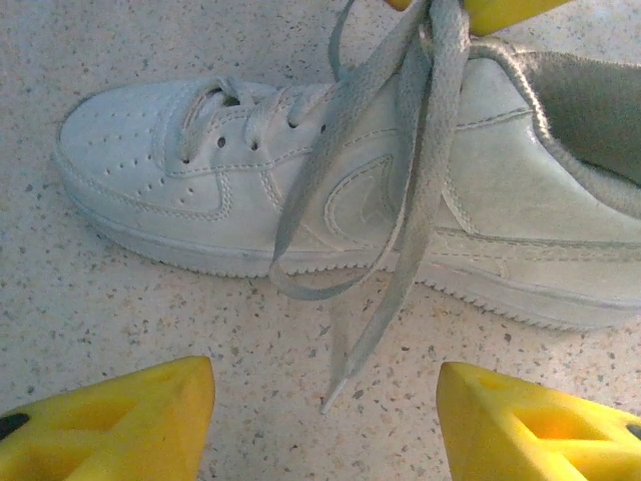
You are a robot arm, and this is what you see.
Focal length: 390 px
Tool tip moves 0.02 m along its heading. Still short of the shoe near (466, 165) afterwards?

yes

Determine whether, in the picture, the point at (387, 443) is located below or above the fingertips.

below

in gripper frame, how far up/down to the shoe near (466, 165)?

42 mm up

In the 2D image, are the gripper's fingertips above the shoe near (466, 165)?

no

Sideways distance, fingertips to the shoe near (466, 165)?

39 mm right

